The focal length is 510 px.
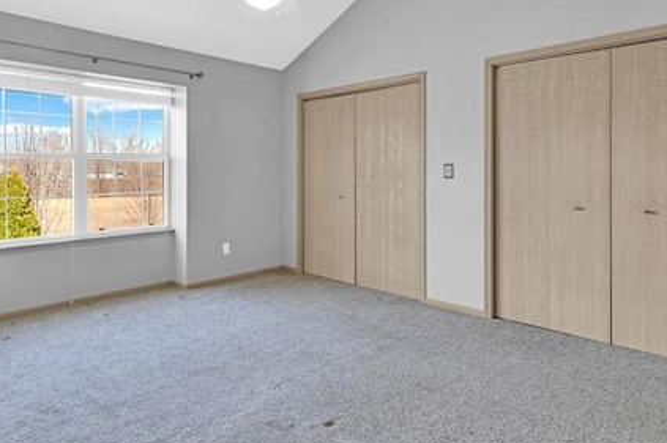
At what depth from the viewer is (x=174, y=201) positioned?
15.9ft

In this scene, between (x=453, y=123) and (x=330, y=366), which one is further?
(x=453, y=123)

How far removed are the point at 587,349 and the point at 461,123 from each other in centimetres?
183

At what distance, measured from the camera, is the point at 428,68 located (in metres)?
4.29

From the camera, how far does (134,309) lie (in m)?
4.09

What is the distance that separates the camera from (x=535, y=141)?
3808 mm

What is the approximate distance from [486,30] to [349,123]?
1.57m

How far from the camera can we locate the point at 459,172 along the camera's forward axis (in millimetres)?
4191

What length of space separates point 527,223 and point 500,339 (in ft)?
2.92

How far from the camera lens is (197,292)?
15.4 ft

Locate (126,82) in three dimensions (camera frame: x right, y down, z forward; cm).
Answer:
(-185, -124, 431)

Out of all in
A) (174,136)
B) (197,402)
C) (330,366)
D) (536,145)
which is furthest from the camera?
(174,136)

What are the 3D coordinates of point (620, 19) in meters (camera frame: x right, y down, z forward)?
(1.82, -1.30, 3.32)

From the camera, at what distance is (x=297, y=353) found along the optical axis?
10.7ft

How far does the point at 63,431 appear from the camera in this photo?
7.36 feet

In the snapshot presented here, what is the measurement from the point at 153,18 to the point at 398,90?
2.21m

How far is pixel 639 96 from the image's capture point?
332cm

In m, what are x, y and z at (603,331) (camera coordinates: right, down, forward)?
(1.79, 0.72, 3.63)

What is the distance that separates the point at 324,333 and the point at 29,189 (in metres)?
2.64

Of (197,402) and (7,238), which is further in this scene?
(7,238)

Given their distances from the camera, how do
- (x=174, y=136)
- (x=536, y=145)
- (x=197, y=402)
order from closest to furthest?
(x=197, y=402), (x=536, y=145), (x=174, y=136)

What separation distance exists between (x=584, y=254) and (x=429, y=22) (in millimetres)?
2167

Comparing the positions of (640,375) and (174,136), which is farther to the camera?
(174,136)
